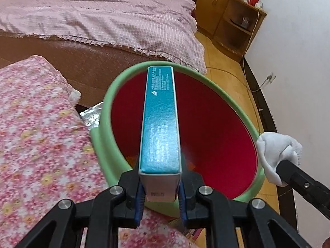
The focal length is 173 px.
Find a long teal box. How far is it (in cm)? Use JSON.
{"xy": [161, 122], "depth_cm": 9.2}
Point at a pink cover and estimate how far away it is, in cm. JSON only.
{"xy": [81, 12], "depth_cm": 62.5}
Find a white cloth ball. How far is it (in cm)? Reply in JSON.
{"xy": [277, 149], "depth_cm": 14.1}
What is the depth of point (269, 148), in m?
0.144
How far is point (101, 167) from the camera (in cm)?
16.8
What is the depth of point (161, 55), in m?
0.576
